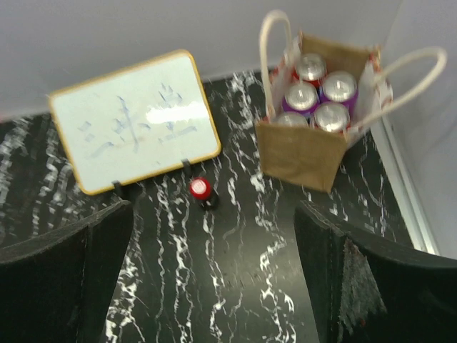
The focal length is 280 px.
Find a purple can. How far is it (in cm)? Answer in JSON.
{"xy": [338, 88], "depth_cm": 46.3}
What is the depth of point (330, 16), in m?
0.56
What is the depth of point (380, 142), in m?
0.54
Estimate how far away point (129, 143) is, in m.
0.56
